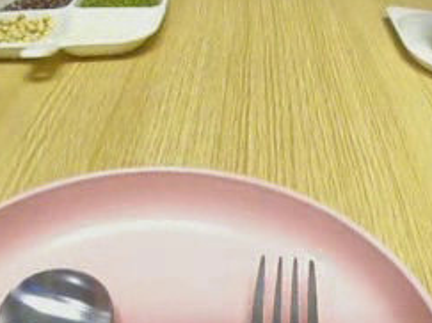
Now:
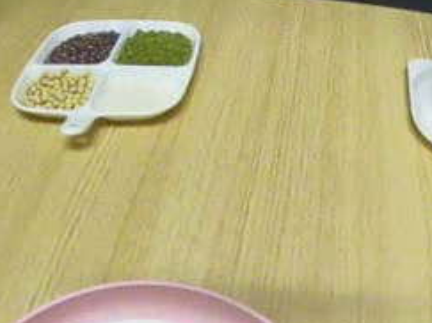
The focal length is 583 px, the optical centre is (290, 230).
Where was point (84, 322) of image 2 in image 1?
[57, 227]
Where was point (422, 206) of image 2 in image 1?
out of view
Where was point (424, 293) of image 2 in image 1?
out of view
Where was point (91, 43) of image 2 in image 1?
out of view
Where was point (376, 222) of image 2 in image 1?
[394, 134]
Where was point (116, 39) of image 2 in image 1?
out of view
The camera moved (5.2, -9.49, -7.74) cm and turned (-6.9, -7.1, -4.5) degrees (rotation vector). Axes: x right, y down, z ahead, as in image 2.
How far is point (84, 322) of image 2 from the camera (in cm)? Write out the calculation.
Same point in image 1: (57, 227)
Lens distortion: too large to triangulate
Estimated depth ≈ 31.4 cm
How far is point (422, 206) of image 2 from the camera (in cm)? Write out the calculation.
Same point in image 1: out of view, so can't triangulate
Estimated depth ≈ 41.7 cm
